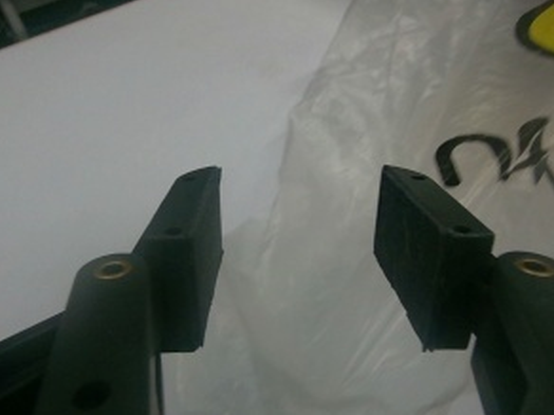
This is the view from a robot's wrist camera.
Is point (35, 29) more than 300 centimetres from where the picture was taken? Answer yes or no. -> no
Quick one: depth of point (262, 300) in cm? Answer in a sentence. -> Along the camera's viewing axis, point (262, 300) is 20.5 centimetres out.
What is the distance between the camera and point (46, 50) in cm? Answer in a sentence. -> The estimated depth of point (46, 50) from the camera is 37.6 centimetres.
How far into the scene is point (50, 16), counting from the camera in cm? Answer in a sentence. -> The image puts point (50, 16) at a depth of 159.3 centimetres.
